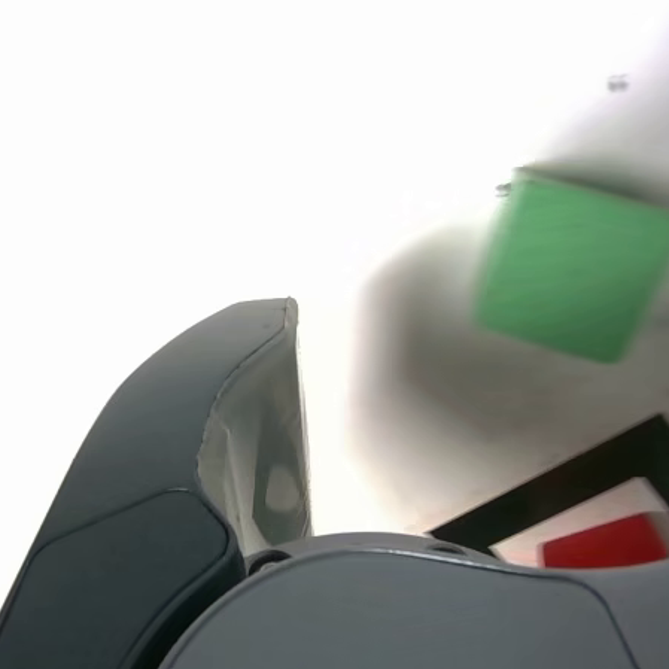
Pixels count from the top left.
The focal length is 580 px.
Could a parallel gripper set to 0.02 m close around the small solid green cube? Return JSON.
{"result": false}

